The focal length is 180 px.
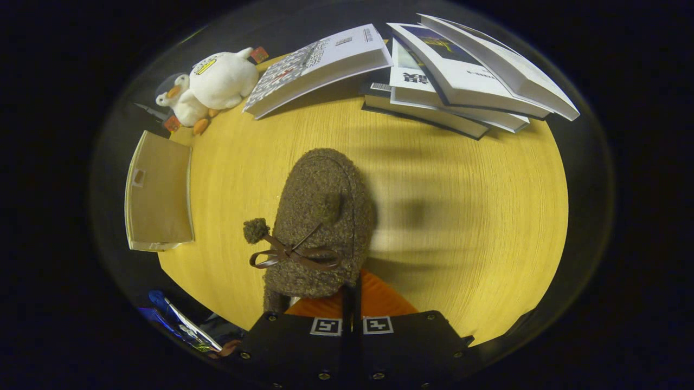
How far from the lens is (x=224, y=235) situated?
24.1 centimetres

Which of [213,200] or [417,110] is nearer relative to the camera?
[417,110]

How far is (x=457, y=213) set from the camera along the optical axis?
16.8cm

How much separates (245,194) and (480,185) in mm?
314

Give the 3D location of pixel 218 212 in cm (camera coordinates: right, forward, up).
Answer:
(-23.5, 24.9, -2.1)

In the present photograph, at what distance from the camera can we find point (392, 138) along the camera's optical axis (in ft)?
0.62

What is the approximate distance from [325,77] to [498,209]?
265 mm

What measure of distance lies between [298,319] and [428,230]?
0.514 ft

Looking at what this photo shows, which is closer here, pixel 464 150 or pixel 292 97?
pixel 464 150

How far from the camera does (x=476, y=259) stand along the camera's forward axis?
0.521 feet

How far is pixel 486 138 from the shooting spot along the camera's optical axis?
0.16 meters

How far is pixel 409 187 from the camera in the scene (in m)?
0.18

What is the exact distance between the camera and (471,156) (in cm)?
16.5

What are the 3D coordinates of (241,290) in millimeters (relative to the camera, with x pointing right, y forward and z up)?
(-194, 227, -178)

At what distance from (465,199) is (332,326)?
182mm

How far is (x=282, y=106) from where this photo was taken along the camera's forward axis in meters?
0.23

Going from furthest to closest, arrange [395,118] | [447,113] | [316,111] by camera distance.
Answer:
[316,111], [395,118], [447,113]

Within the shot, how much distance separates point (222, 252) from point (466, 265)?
36.9 centimetres

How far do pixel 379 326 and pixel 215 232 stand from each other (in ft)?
1.05

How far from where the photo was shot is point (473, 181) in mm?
165

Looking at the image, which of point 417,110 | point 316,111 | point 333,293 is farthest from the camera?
point 316,111

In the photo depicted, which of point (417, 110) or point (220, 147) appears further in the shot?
point (220, 147)

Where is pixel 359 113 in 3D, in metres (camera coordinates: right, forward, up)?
(0.009, 0.199, 0.128)
